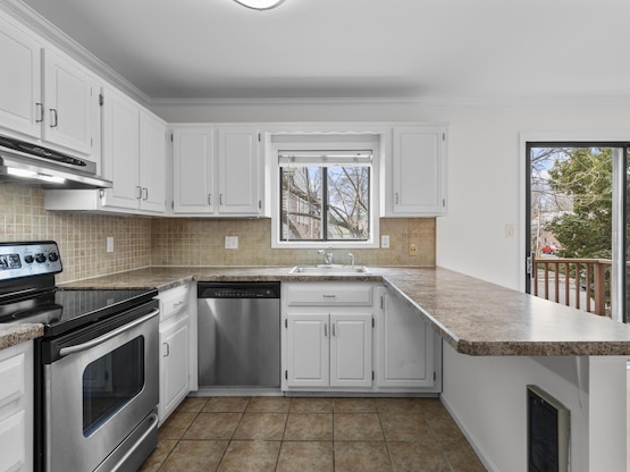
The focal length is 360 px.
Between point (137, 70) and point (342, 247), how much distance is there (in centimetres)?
216

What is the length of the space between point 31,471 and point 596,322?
1996mm

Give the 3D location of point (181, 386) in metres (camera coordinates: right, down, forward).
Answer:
(-0.92, 1.03, 2.53)

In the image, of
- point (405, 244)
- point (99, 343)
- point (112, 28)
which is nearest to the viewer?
point (99, 343)

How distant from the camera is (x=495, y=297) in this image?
165 cm

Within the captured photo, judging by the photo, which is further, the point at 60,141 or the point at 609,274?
the point at 609,274

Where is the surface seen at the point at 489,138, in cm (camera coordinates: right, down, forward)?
(160, -89, 328)

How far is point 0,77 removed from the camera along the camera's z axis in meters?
1.48

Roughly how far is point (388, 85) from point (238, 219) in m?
1.74

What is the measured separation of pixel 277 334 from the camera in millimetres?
2695

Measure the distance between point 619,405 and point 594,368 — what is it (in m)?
0.13

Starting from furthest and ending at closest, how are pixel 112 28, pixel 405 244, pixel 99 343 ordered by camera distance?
pixel 405 244, pixel 112 28, pixel 99 343

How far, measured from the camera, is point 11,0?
191 cm

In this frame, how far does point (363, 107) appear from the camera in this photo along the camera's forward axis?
3.28 m

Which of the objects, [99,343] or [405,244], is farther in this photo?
[405,244]

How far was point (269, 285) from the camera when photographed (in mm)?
2696

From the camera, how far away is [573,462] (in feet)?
3.64

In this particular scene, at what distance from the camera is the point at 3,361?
3.88 feet

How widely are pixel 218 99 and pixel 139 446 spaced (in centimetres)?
271

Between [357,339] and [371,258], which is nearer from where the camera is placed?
[357,339]

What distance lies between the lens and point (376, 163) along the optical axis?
3334 mm

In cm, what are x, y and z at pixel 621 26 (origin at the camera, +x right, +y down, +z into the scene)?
(186, -127, 215)

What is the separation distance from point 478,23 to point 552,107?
164 centimetres
